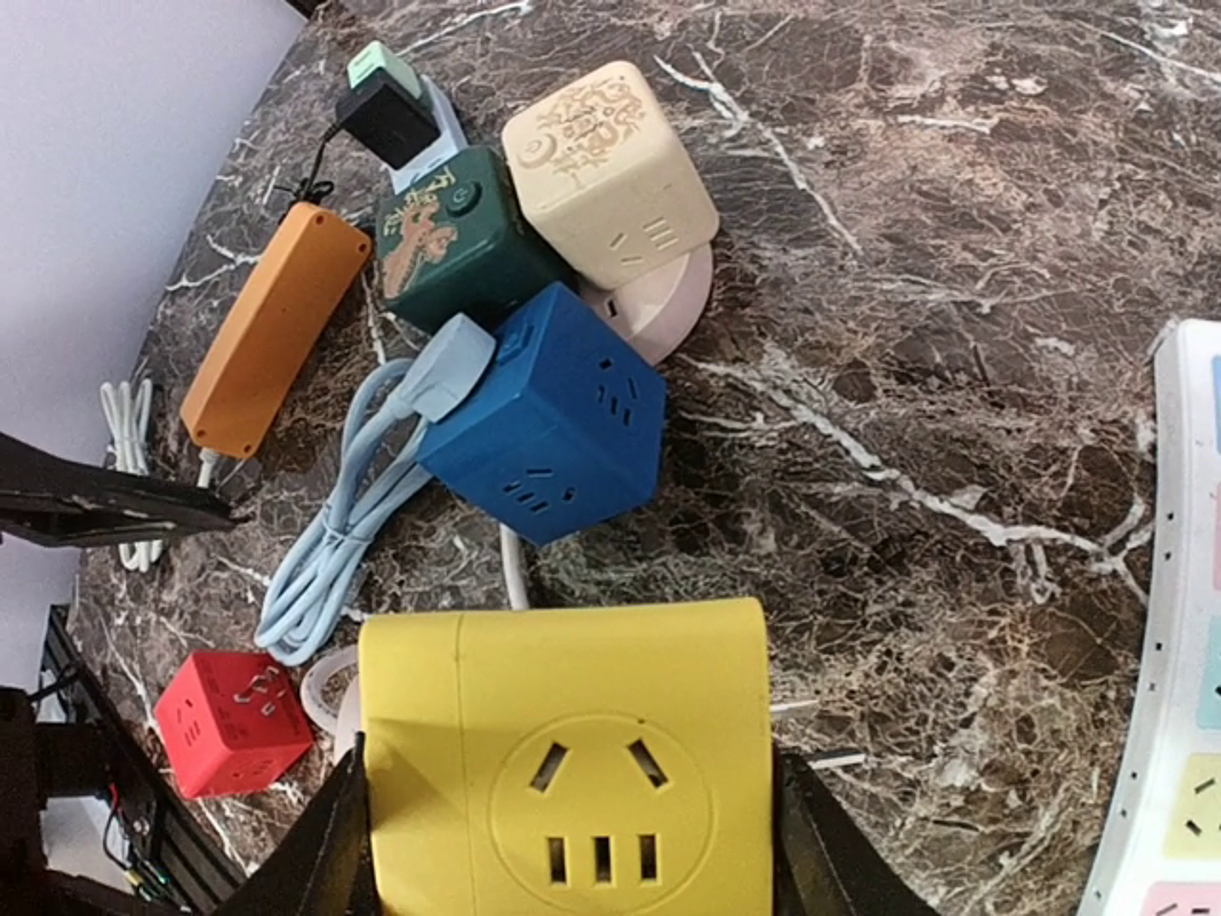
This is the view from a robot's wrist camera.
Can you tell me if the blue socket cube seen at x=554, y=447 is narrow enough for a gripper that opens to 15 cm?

Yes.

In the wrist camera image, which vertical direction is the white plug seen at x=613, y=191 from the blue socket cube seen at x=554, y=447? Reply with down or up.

Up.

